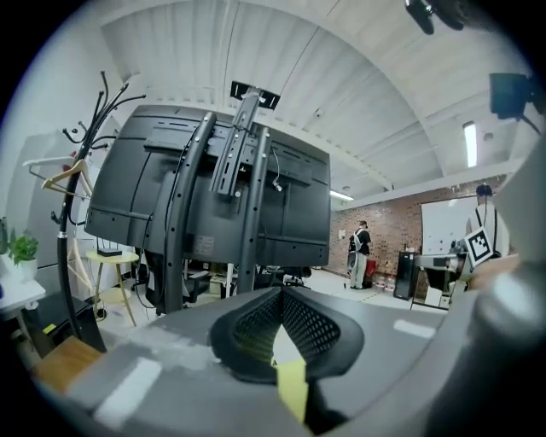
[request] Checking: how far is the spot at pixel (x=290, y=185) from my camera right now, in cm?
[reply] Roughly 57.6 cm.
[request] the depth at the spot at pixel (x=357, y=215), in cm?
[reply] About 369.3 cm.
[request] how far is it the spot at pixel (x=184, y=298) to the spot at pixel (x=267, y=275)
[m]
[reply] Just about 1.279 m.
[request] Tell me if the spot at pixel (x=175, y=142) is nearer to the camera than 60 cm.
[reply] Yes
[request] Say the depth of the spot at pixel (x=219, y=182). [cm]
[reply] Maybe 38.3 cm.
